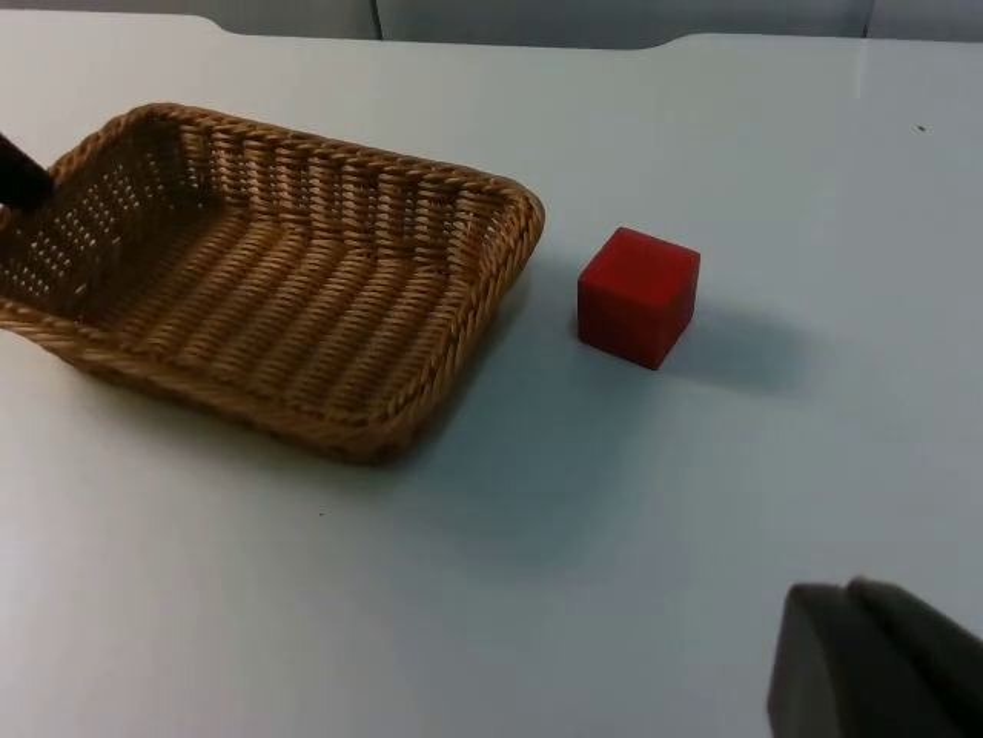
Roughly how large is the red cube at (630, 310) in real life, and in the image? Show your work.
Actual size: about 6.5 cm
Edge pixels: (614, 353), (657, 239)
Size in the image = sqrt((657 - 614)^2 + (353 - 239)^2) = 122 px
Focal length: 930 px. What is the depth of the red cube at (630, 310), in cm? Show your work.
Distance from the camera = focal length * actual size / size in the image = 930 * 6.5 / 122 = 49.5 cm
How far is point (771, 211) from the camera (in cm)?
59.6
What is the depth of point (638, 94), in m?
0.70
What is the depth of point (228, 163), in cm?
59.7
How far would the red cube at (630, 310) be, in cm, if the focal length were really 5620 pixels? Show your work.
Distance from the camera = focal length * actual size / size in the image = 5620 * 6.5 / 122 = 299.4 cm
